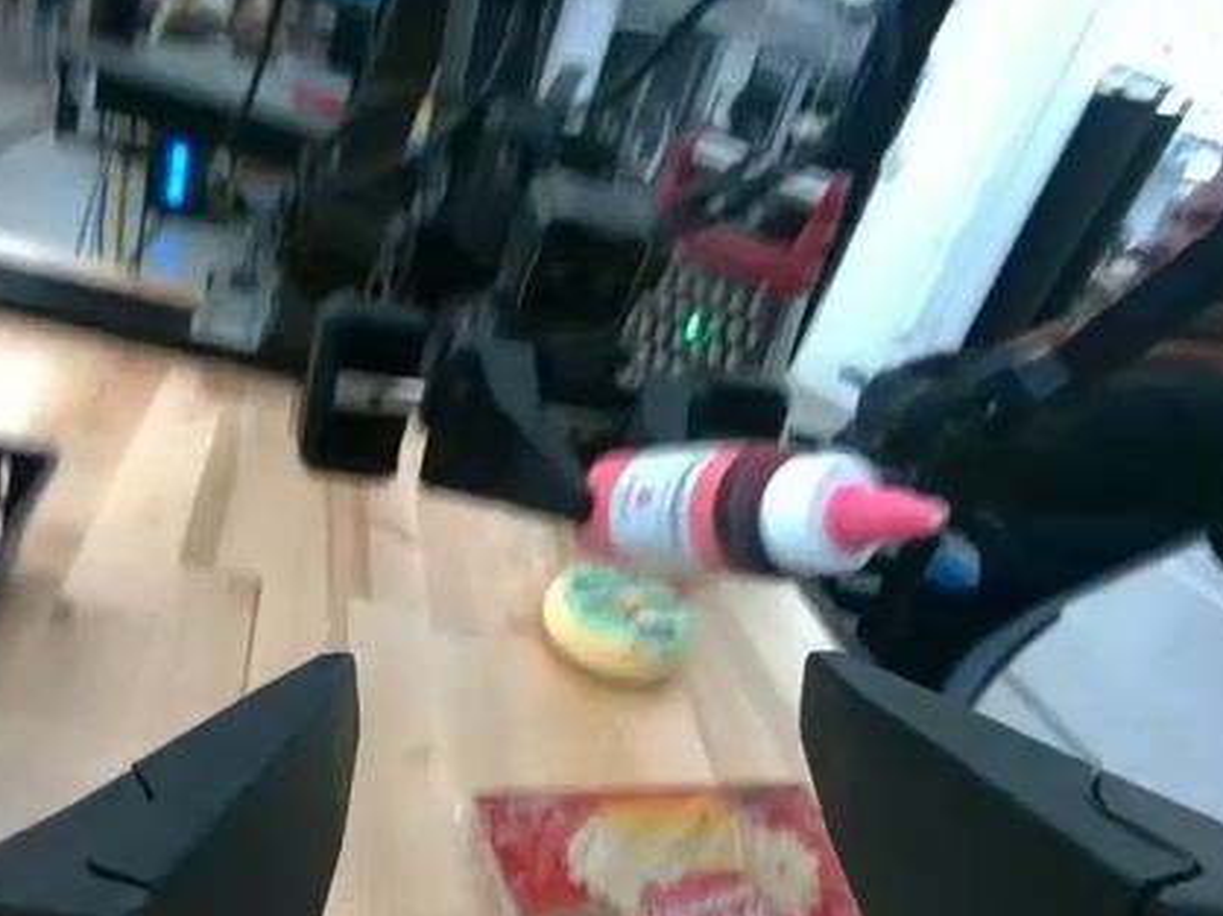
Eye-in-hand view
If a cord tied at the lens exactly reached the red food packet located at (680, 894), would it be too short for the bottle located at (738, 507)?

no

If the picture loses rows of pixels from its bottom, does the bottle located at (738, 507) outlast the red food packet located at (680, 894)?

yes

Which is safer from a crop that removes the top part of the photo, the red food packet located at (680, 894) or the bottle located at (738, 507)?

the red food packet

Is it true that the red food packet located at (680, 894) is closer to the camera than the bottle located at (738, 507)?

no

